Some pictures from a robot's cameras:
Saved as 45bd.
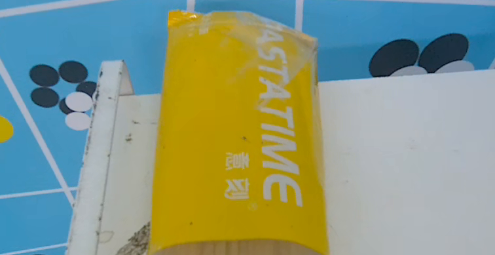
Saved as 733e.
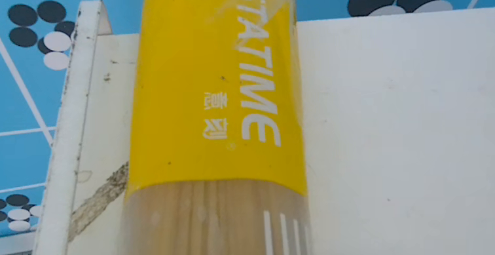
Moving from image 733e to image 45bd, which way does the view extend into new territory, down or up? Up.
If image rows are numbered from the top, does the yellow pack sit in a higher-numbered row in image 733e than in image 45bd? No.
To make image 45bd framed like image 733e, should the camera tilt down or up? Down.
